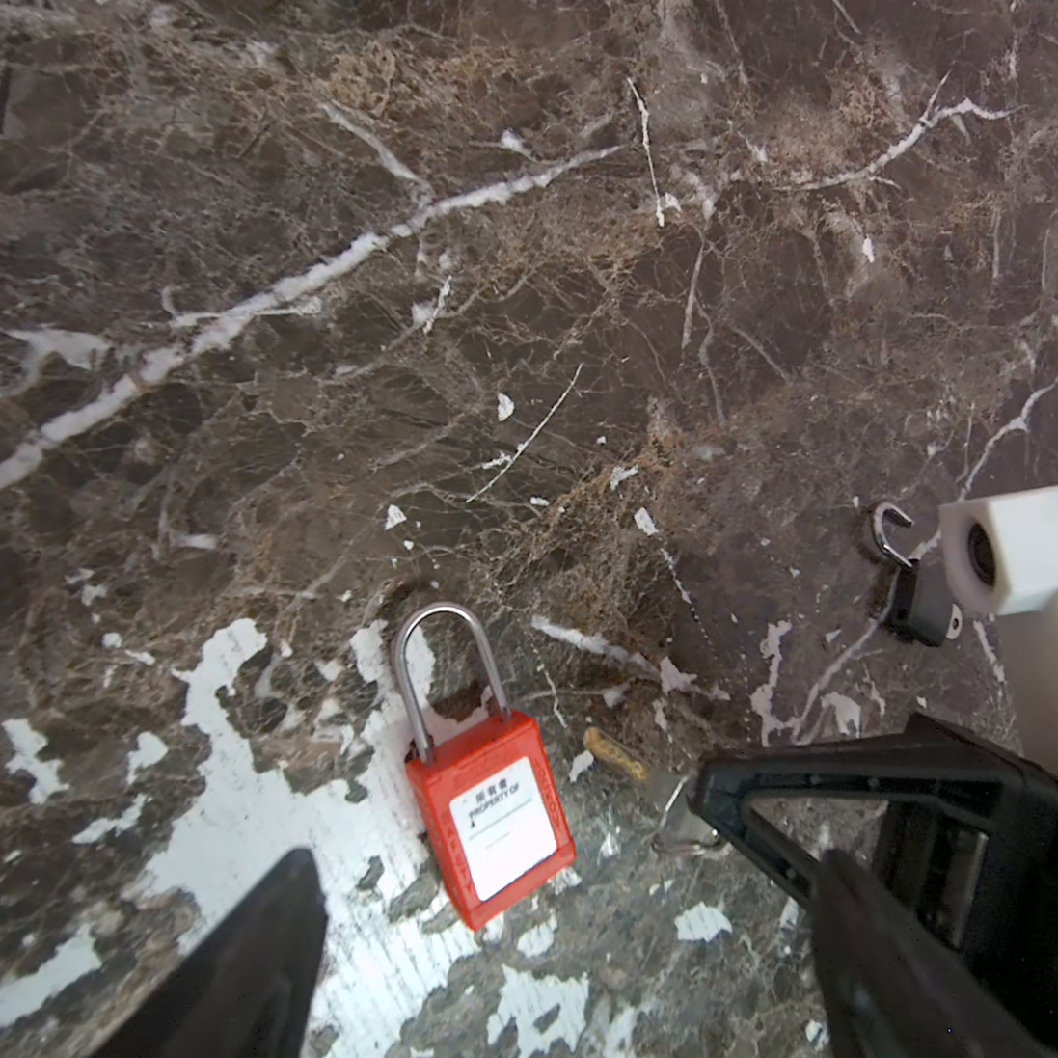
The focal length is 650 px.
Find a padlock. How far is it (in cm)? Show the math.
Location: (485, 792)
Edge pixels: (410, 780), (539, 737)
Apparent span = √((539 − 410)² + (780 − 737)²) = 136 px
Physical span ≈ 3.9 cm
Distance = focal length × physical span ÷ apparent span = 650 × 3.9 ÷ 136 = 18.6 cm
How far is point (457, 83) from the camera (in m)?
0.224
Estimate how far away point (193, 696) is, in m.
0.175
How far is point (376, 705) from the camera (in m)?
0.197
